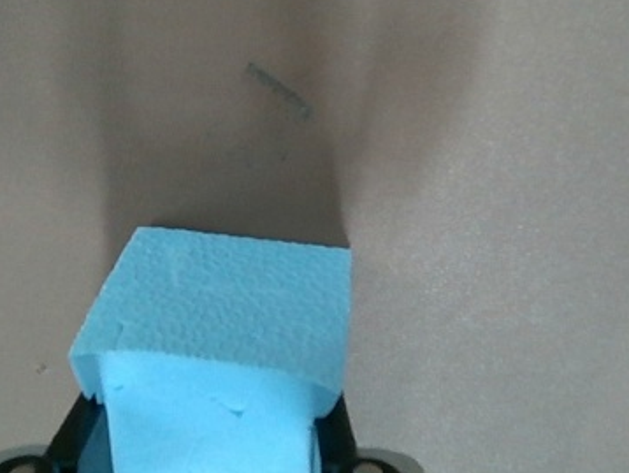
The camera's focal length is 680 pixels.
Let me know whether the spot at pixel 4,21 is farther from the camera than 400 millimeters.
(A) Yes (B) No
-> B
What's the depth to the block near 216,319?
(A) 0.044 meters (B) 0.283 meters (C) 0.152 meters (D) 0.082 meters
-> C
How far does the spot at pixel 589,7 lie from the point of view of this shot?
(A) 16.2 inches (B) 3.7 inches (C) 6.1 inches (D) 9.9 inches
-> C
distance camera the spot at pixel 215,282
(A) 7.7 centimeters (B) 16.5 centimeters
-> B
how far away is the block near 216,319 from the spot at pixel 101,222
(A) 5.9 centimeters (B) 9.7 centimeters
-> A
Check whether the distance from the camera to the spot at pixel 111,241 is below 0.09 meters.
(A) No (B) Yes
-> A
